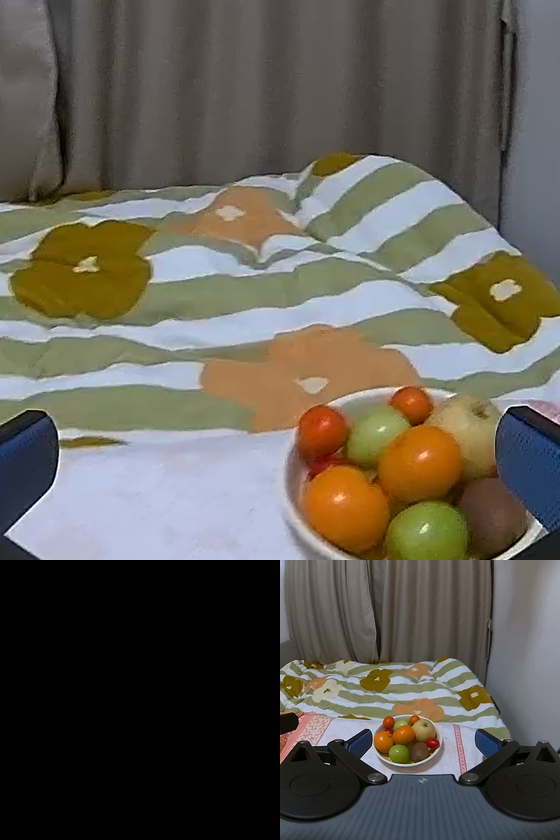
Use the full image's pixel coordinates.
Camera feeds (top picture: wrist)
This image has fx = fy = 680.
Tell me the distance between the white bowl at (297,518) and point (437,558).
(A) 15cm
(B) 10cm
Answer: B
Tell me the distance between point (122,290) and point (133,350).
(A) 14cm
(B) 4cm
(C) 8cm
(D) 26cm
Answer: A
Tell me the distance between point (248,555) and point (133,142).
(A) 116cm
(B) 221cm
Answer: A
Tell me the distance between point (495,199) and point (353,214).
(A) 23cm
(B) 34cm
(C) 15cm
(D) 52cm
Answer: D
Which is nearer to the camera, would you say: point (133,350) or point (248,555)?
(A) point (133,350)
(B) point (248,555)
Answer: B
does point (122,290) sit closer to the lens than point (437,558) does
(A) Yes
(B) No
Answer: B
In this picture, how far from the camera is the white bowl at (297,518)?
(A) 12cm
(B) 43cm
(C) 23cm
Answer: B
